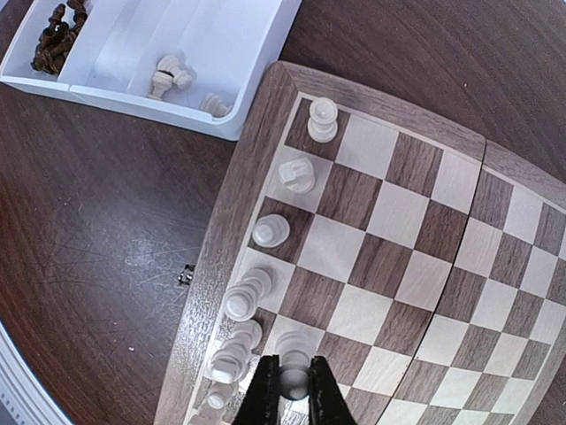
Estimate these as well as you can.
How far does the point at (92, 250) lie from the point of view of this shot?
Roughly 20.3 centimetres from the viewpoint.
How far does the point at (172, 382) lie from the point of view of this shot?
Roughly 17.0 centimetres from the viewpoint.
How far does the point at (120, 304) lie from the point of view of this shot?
Roughly 20.0 centimetres from the viewpoint.
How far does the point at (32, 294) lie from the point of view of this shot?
Roughly 20.9 centimetres from the viewpoint.
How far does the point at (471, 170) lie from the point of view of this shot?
Roughly 15.7 centimetres from the viewpoint.
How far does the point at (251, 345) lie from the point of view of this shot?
Roughly 15.1 centimetres from the viewpoint.
